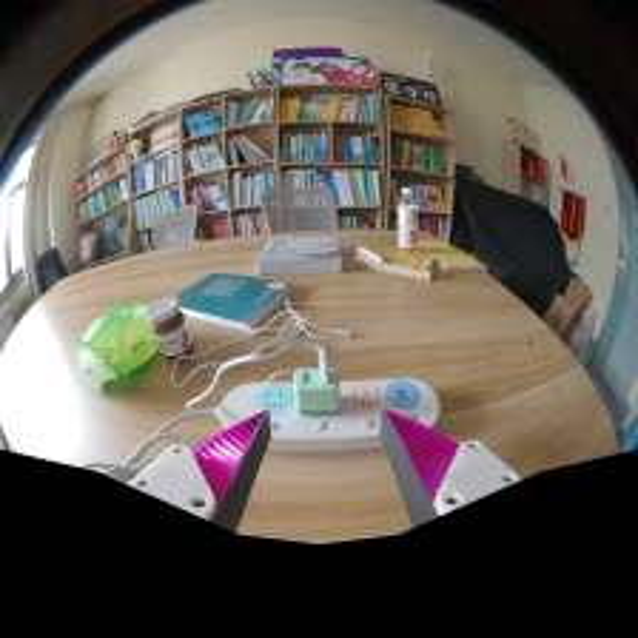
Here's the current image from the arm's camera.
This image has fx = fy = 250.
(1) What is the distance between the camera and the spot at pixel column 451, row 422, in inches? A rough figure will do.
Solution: 10 in
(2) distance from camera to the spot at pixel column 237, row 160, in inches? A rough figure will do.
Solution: 62 in
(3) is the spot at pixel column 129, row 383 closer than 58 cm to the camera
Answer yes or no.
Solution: yes
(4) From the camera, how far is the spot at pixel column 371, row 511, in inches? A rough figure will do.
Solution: 7 in
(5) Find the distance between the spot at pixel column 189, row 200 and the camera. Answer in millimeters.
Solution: 1704 mm
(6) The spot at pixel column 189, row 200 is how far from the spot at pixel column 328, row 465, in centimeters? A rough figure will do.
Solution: 217 cm
